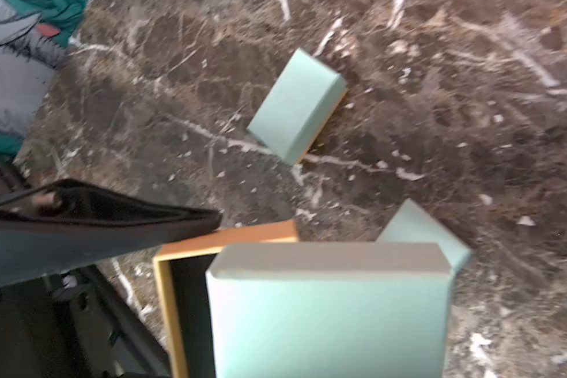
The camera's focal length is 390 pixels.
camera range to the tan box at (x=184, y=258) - 14 cm.
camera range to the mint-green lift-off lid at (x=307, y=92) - 32 cm.
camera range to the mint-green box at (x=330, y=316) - 8 cm.
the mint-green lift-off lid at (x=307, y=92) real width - 6 cm.
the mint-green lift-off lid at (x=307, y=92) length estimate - 8 cm.
